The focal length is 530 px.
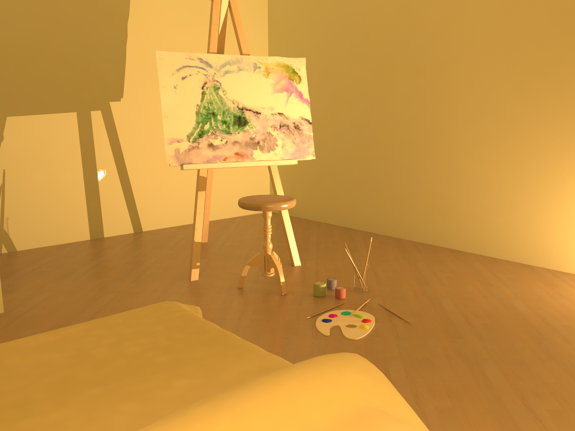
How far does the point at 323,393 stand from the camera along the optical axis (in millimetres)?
1113

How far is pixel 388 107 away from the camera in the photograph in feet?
14.6

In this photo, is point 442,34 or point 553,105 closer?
point 553,105

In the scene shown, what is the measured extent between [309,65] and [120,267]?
2.67 m

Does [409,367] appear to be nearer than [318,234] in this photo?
Yes

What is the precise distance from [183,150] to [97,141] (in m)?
1.51

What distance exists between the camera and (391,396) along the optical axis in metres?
1.21

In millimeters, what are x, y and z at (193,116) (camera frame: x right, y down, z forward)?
(-597, -629, 3359)

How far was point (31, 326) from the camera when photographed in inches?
105

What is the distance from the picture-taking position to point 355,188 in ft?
15.9

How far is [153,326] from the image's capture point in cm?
156

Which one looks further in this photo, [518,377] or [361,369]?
[518,377]

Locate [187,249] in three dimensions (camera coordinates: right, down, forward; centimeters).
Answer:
(-79, 27, 419)

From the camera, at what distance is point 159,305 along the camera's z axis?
67.7 inches

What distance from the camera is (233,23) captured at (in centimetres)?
356

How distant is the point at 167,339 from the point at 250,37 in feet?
14.5

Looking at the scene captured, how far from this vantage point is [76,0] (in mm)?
4200

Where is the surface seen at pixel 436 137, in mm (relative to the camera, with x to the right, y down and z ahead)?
(1170, -612, 4134)

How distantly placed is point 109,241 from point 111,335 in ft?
10.3

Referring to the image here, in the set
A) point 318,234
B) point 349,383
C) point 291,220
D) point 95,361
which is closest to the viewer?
point 349,383

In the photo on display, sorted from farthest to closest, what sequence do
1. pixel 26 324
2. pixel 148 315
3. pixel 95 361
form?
pixel 26 324
pixel 148 315
pixel 95 361

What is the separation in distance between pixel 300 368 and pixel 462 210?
10.4 ft

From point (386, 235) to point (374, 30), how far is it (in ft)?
5.77
